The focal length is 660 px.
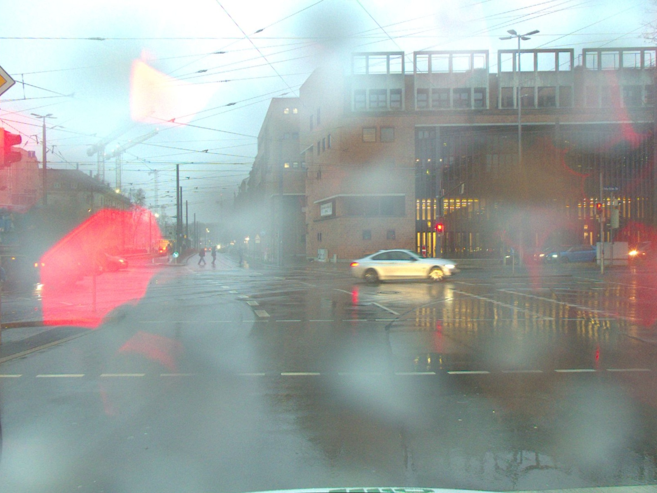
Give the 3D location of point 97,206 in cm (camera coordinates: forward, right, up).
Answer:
(1108, -382, 64)

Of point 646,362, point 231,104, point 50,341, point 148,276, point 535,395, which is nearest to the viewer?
point 646,362

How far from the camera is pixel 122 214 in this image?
11.3 metres

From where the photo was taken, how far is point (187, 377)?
24.9 feet

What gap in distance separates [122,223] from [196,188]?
37.1m

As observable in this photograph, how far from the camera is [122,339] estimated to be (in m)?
10.8

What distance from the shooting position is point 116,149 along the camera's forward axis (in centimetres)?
1104

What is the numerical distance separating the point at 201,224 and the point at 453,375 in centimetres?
5138

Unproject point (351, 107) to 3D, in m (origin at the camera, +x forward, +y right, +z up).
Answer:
(67.82, 2.39, 13.55)

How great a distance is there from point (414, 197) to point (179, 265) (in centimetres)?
2416

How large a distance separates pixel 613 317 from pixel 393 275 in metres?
14.0

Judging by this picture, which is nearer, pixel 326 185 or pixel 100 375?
pixel 100 375

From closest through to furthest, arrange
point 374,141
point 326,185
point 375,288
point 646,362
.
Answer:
point 646,362, point 375,288, point 374,141, point 326,185

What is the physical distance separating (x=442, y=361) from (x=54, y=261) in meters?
24.8

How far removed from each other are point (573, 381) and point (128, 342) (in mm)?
6792

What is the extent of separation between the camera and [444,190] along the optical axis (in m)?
58.0

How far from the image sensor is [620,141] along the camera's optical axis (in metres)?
45.3

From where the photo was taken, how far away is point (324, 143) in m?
73.7

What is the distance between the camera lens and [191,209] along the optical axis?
2259 inches

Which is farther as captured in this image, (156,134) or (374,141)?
(374,141)

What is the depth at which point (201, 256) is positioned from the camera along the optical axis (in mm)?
66310

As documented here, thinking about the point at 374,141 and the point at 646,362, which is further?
the point at 374,141

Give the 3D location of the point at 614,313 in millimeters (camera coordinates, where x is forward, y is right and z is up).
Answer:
(15778, 6880, -1538)
